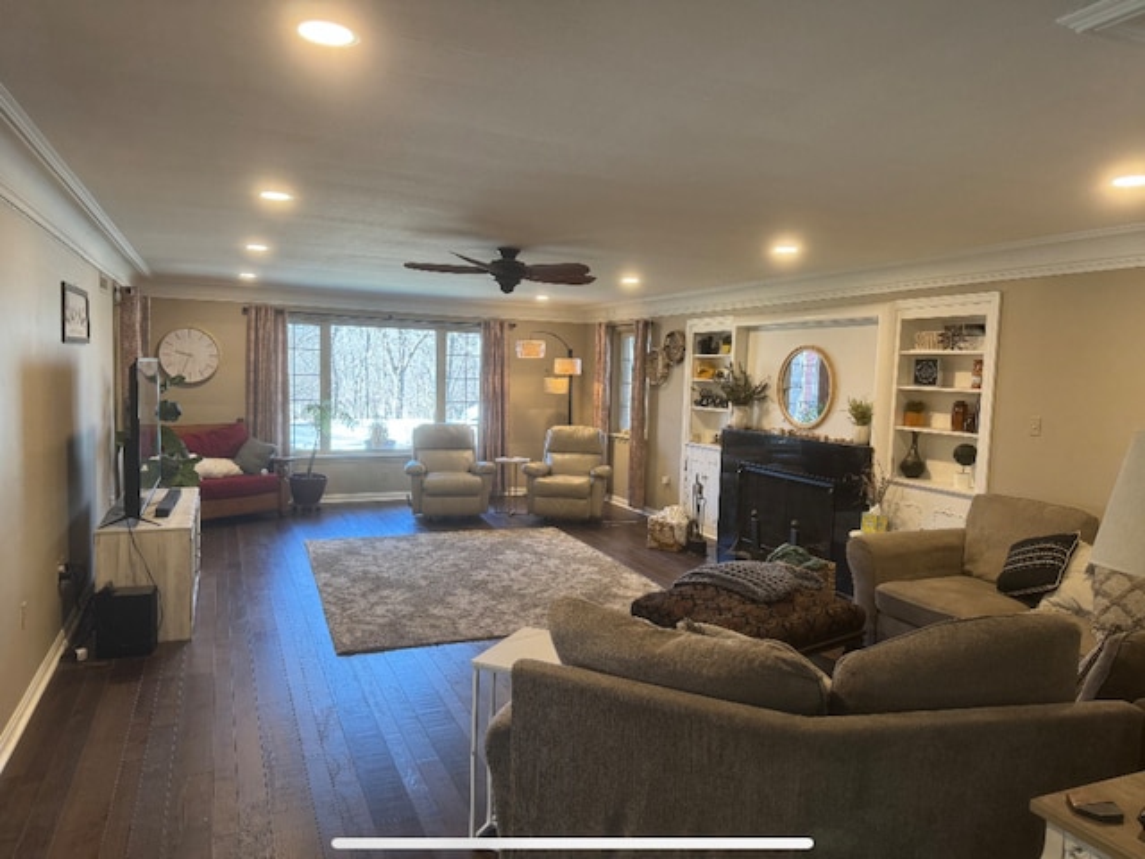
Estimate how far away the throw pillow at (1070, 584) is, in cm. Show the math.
Edges: (1088, 543), (1045, 610)
True span ≈ 37.2 cm
Apparent span = √((1088 - 1045)² + (610 - 543)²) = 80 px
Focal length ≈ 740 px
Depth = focal length · true span / apparent span = 740 · 37.2 / 80 = 344.1 cm
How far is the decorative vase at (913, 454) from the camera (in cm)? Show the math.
Edges: (918, 434), (902, 476)
True span ≈ 32.0 cm
Apparent span = √((918 - 902)² + (476 - 434)²) = 45 px
Depth = focal length · true span / apparent span = 740 · 32.0 / 45 = 526.2 cm
